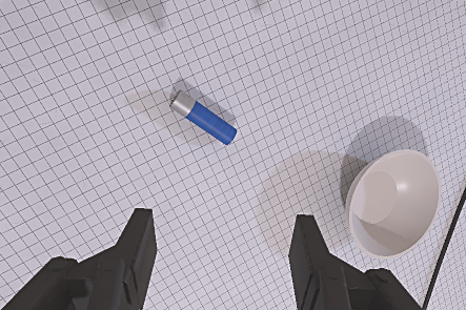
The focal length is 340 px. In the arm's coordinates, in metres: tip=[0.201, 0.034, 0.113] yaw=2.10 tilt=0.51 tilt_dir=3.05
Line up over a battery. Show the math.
Battery: pixel (202, 117)
Going straight down, the gripper lands at: (172, 171)
Gap right in the image ≈ 0.018 m
Gap up in the image ≈ 0.041 m
Image right, in the arm's axes = (cos(yaw), sin(yaw)) = (cos(2.10), sin(2.10)) = (-0.505, 0.863)
Image up, in the arm's axes = (-sin(yaw), cos(yaw)) = (-0.863, -0.505)
Move = gap right · image right + gap up · image up = 0.018 · (-0.505, 0.863) + 0.041 · (-0.863, -0.505) = (-0.044, -0.005) m
Goal = tip + move = (0.201, 0.034) + (-0.044, -0.005) = (0.157, 0.029) m
Length of the move = √((-0.044)² + (-0.005)²) = 0.044 m
Lined up before the move (within 0.02 m)? 0.044 ≥ 0.02, so no
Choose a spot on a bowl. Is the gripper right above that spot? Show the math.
Bowl: pixel (393, 203)
Going straight down, the gripper lands at: (172, 171)
Gap right in the image ≈ 0.210 m
Gap up in the image ≈ -0.033 m
Image right, in the arm's axes = (cos(yaw), sin(yaw)) = (cos(2.10), sin(2.10)) = (-0.505, 0.863)
Image up, in the arm's axes = (-sin(yaw), cos(yaw)) = (-0.863, -0.505)
Move = gap right · image right + gap up · image up = 0.210 · (-0.505, 0.863) + (-0.033) · (-0.863, -0.505) = (-0.078, 0.198) m
Goal = tip + move = (0.201, 0.034) + (-0.078, 0.198) = (0.123, 0.232) m
Length of the move = √((-0.078)² + 0.198²) = 0.213 m
Lined up (within 0.02 m)? 0.213 ≥ 0.02, so no
